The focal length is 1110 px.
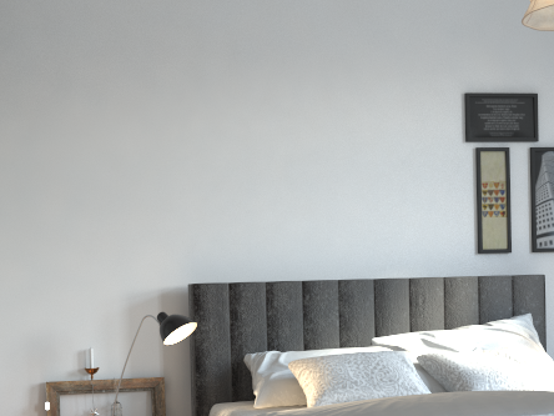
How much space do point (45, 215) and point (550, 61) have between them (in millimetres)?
2534

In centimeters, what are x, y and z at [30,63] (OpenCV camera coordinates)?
(-109, -64, 492)

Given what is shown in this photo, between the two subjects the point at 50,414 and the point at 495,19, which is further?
the point at 495,19

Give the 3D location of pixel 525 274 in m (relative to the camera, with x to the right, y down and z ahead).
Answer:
(1.20, 0.32, 5.40)

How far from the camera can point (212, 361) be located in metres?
4.84

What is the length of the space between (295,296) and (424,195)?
842 millimetres

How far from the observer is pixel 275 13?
5202mm

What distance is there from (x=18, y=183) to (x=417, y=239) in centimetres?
187

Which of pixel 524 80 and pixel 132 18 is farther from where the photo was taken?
pixel 524 80

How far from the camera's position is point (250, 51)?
16.9 feet

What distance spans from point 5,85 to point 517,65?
7.93 feet

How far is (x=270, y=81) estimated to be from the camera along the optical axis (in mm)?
5171

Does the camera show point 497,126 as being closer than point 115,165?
No

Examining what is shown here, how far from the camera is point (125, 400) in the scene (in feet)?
16.1

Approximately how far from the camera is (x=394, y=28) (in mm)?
5333

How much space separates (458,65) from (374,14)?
47 centimetres

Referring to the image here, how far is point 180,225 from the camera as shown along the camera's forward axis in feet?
16.5

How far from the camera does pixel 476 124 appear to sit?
538 centimetres

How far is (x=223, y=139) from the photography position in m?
5.10

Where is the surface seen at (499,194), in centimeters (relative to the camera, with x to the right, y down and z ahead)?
(106, -6, 539)

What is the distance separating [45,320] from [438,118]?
2073 millimetres
